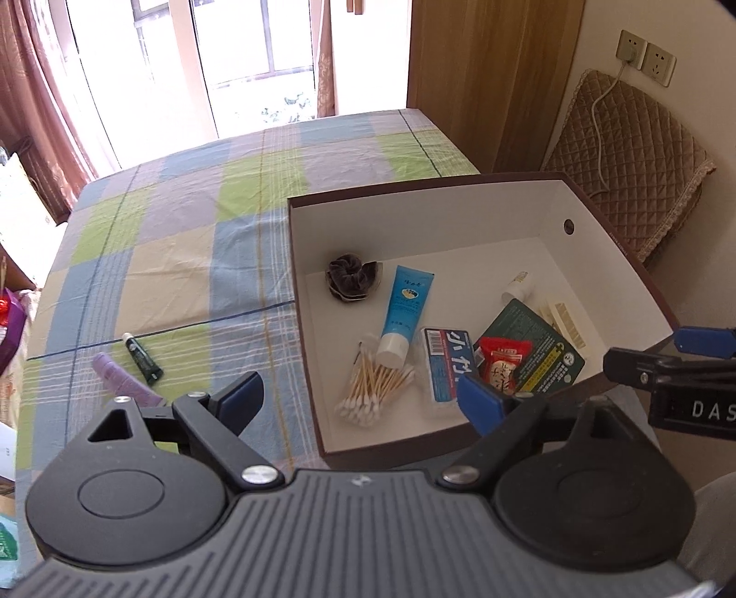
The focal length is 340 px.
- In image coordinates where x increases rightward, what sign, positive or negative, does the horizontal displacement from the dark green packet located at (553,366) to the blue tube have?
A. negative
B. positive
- A
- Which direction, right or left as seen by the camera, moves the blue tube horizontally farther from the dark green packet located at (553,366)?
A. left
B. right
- A
